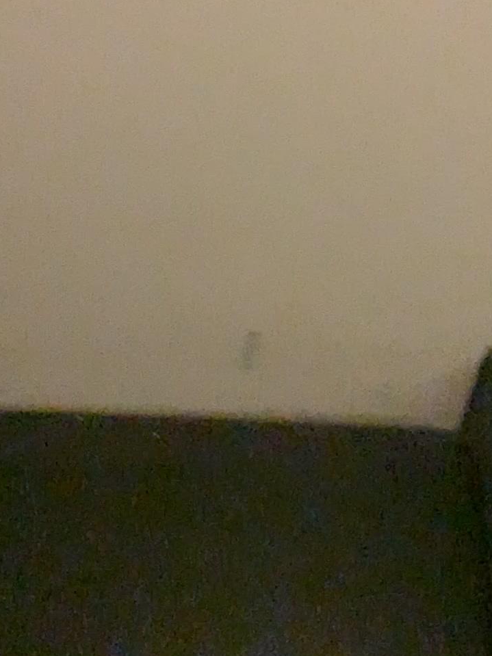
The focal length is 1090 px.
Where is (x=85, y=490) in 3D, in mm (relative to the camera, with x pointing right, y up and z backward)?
(-192, -193, -1323)

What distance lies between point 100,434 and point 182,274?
29cm

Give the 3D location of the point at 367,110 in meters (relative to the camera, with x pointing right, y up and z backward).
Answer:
(0.11, 0.20, -0.98)

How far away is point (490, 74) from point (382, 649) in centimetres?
64

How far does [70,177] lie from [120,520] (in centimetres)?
45

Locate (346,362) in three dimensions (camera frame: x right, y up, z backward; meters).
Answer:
(0.12, -0.04, -1.30)

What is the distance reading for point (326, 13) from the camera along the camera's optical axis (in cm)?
89

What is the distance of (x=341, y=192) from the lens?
41.9 inches

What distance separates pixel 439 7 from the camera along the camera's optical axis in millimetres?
881

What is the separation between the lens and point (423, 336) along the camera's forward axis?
1254 mm

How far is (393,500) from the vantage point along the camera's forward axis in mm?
1333

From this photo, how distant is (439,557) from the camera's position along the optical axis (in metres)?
1.29

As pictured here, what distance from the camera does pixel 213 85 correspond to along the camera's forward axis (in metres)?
0.96

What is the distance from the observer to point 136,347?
4.20 ft

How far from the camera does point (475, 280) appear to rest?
1171 mm
